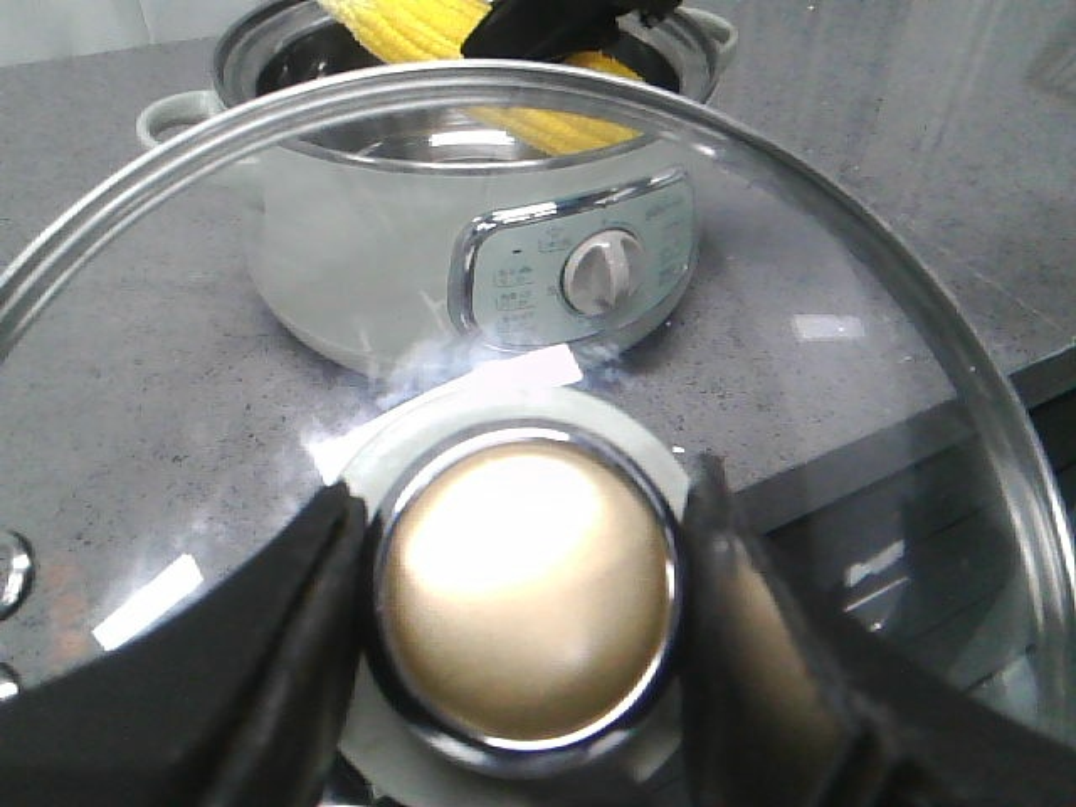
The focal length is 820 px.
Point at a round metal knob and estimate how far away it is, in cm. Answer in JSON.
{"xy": [602, 269], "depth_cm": 36.1}
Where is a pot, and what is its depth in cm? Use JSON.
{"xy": [540, 251], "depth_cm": 34.7}
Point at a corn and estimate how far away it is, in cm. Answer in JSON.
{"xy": [397, 32], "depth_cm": 39.4}
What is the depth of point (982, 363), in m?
0.201
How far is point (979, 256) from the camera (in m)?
0.515
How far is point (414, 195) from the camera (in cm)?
32.8
